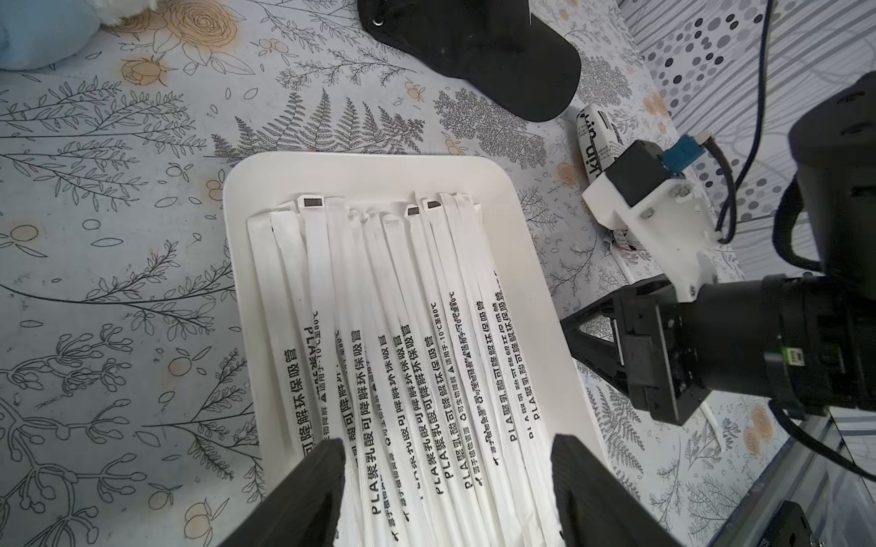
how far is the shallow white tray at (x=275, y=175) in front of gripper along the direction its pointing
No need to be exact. 0.12 m
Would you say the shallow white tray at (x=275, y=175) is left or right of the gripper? left
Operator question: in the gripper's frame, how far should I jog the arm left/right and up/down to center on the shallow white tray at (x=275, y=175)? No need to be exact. left 0.09 m, up 0.06 m
